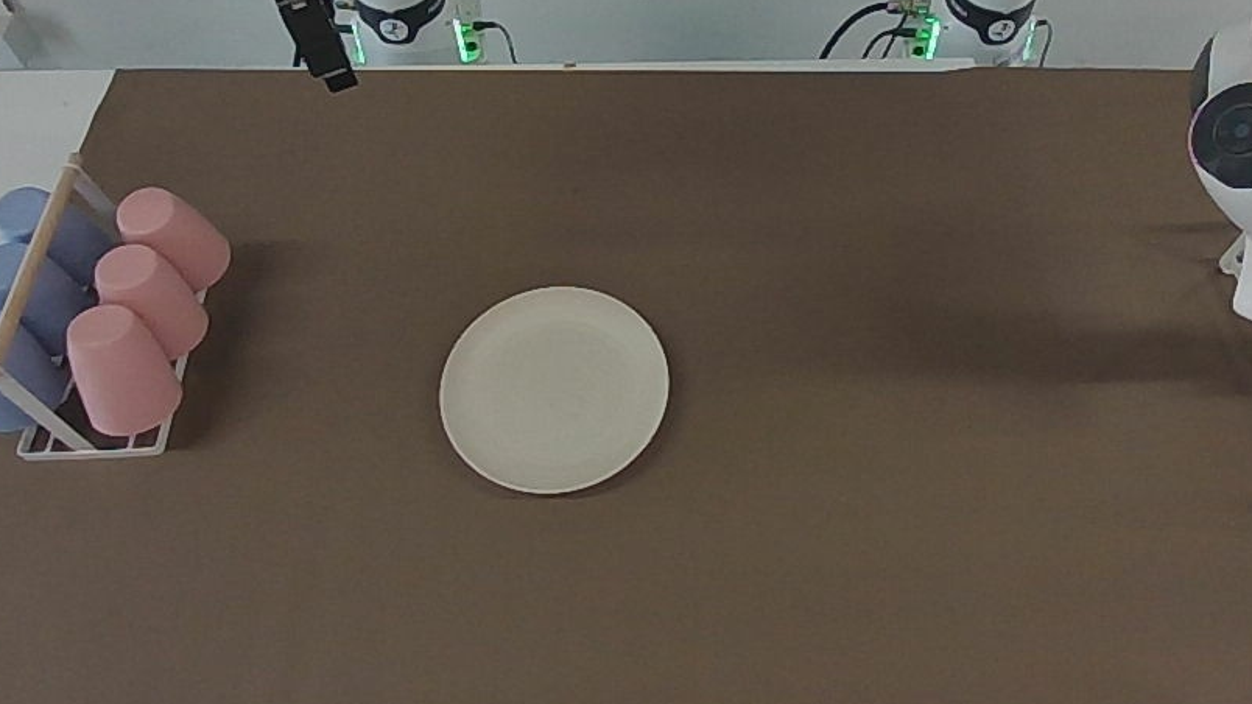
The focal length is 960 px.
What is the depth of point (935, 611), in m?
0.857
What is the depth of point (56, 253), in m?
0.909
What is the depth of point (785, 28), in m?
2.023
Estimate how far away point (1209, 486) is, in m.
0.926
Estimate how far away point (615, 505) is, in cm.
90.6
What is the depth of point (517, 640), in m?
0.836
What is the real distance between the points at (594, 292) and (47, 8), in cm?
153.7
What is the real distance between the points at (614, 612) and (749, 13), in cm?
140.5
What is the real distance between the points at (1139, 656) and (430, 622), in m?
0.620
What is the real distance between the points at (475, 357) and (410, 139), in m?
0.337
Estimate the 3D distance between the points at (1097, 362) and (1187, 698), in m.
0.324
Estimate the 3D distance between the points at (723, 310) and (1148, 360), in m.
0.449
